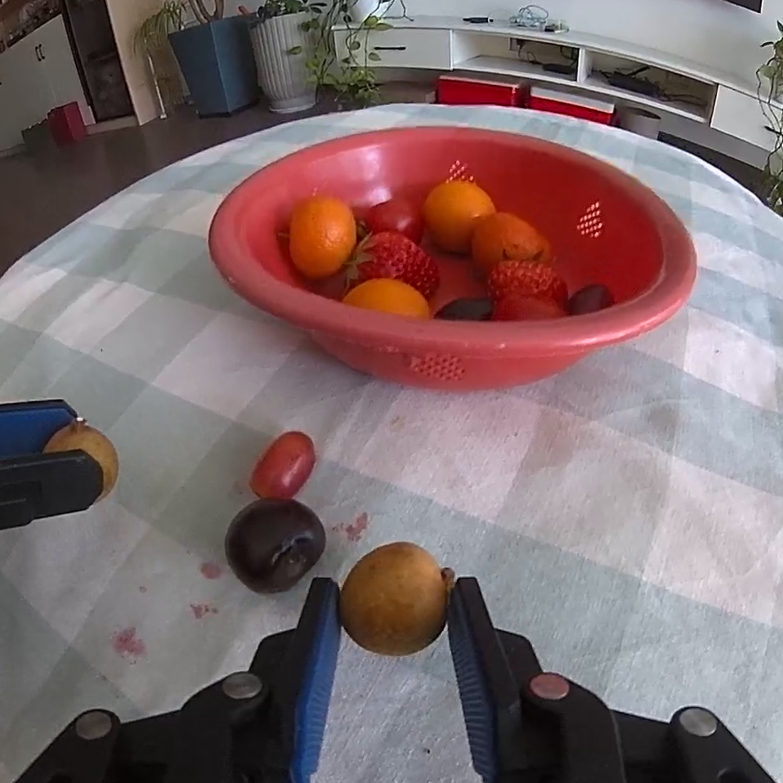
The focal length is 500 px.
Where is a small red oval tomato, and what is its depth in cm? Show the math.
Pixel: (282, 463)
Endpoints: (263, 452), (305, 482)
Span in pixels = √((305 − 263)² + (482 − 452)²) = 52 px
Real span ≈ 1.7 cm
Depth = focal length × real span ÷ span in pixels = 500 × 1.7 ÷ 52 = 16.3 cm
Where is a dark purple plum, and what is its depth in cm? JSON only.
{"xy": [274, 545], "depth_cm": 13.8}
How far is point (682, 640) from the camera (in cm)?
13.2
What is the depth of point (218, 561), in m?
0.16
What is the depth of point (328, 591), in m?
0.11
